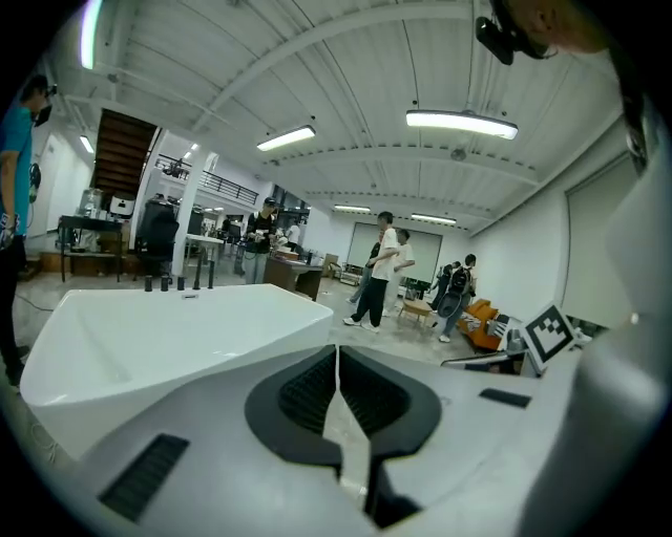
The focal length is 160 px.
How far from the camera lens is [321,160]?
111.52 inches

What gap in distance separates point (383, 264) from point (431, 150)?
77.32 inches

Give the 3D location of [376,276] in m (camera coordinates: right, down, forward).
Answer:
(0.599, 0.113, 2.224)

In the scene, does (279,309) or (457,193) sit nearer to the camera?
(279,309)

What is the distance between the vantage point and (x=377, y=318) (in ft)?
7.38

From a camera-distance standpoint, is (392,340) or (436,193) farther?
(436,193)

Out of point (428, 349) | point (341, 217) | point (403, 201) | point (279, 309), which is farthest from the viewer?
point (341, 217)

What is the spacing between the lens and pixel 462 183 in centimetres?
245.3

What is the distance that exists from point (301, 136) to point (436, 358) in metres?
3.70

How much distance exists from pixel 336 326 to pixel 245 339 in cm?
180.6

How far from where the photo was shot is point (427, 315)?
7.776ft

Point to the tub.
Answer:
[159,337]

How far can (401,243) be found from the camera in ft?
9.56

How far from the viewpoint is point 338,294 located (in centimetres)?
423.4

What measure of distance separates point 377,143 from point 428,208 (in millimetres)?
2385

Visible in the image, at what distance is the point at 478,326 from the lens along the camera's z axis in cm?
199.5

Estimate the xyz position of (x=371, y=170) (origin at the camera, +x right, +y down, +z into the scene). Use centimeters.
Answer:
(80.4, -216.1, 311.5)

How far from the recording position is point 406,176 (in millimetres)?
2963
